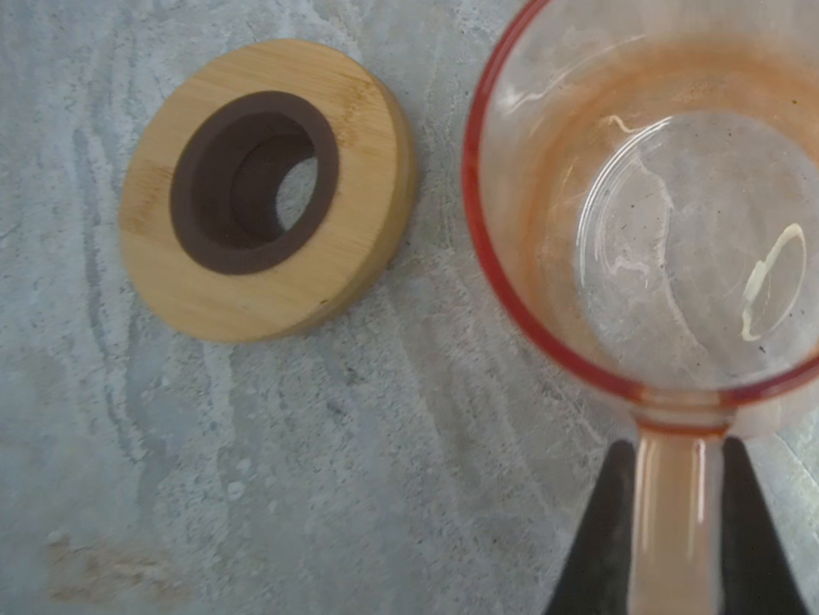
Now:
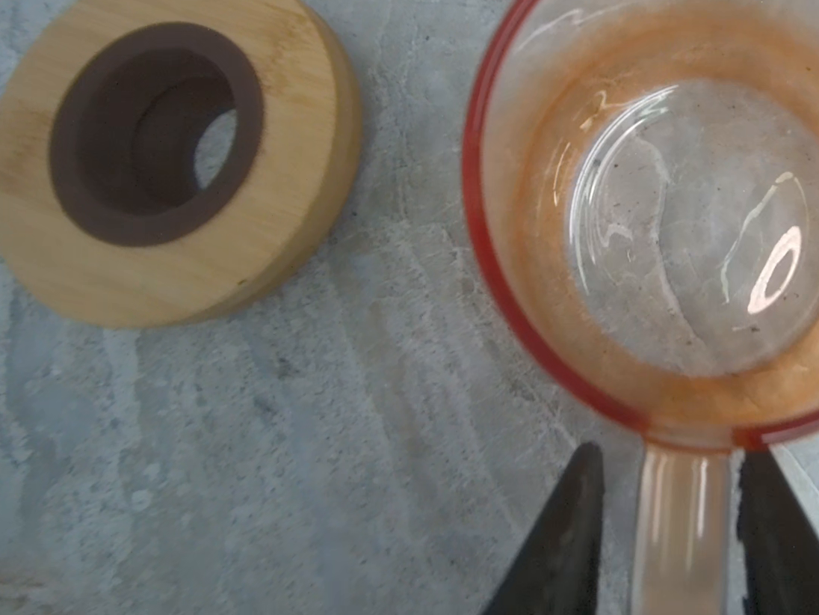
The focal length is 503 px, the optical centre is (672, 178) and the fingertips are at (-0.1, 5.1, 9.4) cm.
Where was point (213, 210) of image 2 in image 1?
[299, 243]
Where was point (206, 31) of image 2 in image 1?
[292, 97]
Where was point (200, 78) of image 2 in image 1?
[284, 135]
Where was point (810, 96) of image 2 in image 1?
[797, 127]
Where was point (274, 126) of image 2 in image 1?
[347, 172]
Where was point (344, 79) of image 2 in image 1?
[402, 132]
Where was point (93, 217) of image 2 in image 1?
[204, 251]
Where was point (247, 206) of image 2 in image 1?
[326, 239]
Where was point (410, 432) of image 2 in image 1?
[458, 428]
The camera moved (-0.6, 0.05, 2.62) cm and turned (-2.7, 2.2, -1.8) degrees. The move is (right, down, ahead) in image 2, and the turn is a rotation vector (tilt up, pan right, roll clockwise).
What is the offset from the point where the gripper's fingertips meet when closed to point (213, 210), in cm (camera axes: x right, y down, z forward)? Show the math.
Match in image 1: (299, 243)
Lens distortion: small
Corrected for the turn = (299, 243) rotated by (2.7, -2.2, 1.8) degrees = (268, 208)
Shift in x = 268 - 213 = 55 px
Pixels from centre = 268 - 672 = -404 px
Depth = (focal length * move right - pixels from centre * move ahead) / shift = (503 * (-0.6) - (-404) * 2.62) / 55 = (-301.8 - (-1058.48)) / 55 = 756.68 / 55 = 13.8 cm
Right of the camera = (x - centre x) * depth / focal length = (213 - 672) * 13.8 / 503 = -12.6 cm
Down from the camera = (y - centre y) * depth / focal length = (210 - 178) * 13.8 / 503 = 0.9 cm
Offset = (right, down, depth) - fingertips = (-12.6, 0.9, 13.8) - (-0.1, 5.1, 9.4) = (-12.5, -4.2, 4.4) cm
Between the fingers? no
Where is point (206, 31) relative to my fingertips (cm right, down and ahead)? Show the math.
Match in image 1: (292, 97)
Lens distortion: small
Corrected for the turn = (292, 97) rotated by (2.7, -2.2, 1.8) degrees = (260, 57)
Shift in x = 260 - 206 = 54 px
Pixels from centre = 260 - 672 = -412 px
Depth = (focal length * move right - pixels from centre * move ahead) / shift = (503 * (-0.6) - (-412) * 2.62) / 54 = (-301.8 - (-1079.44)) / 54 = 777.64 / 54 = 14.4 cm
Right of the camera ~ -13.3 cm
Down from the camera ~ -3.9 cm
Offset = (right, down, depth) - fingertips = (-13.3, -3.9, 14.4) - (-0.1, 5.1, 9.4) = (-13.2, -9.0, 5.0) cm
Between the fingers? no
